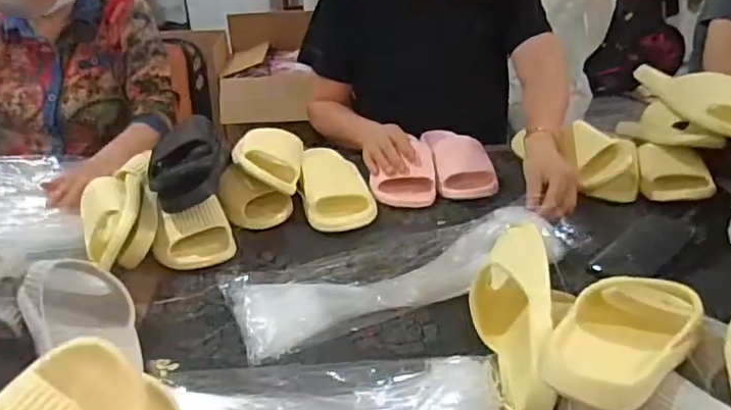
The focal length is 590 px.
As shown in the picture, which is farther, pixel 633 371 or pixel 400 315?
pixel 400 315

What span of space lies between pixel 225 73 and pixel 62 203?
67.89 inches

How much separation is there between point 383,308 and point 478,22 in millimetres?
654

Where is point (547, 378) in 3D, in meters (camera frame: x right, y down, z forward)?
(0.144, 0.138, 0.481)

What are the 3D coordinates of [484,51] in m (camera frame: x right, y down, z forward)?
(0.227, -0.295, 1.136)

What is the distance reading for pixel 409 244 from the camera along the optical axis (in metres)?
0.827

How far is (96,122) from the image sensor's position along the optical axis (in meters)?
1.226

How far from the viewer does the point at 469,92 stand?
1.148 m

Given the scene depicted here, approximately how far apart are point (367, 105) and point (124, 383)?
860 millimetres

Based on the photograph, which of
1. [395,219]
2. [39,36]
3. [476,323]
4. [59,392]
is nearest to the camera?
[59,392]

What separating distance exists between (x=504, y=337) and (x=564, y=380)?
169mm

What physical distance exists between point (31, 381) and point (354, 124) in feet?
2.495

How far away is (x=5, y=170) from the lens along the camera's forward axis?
987 mm

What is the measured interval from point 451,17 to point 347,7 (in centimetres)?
20.7

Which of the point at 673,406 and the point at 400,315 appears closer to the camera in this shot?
the point at 673,406

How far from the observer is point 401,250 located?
0.812m

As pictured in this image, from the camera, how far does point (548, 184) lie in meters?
0.840

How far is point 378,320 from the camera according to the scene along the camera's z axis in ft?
2.265

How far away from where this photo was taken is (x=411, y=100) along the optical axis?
3.839 feet

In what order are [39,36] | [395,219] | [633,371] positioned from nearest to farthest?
[633,371] → [395,219] → [39,36]

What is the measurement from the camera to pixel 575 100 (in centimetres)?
267.0

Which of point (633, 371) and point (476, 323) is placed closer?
point (633, 371)

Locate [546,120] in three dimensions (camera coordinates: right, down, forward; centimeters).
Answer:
(28.9, -13.6, 95.6)
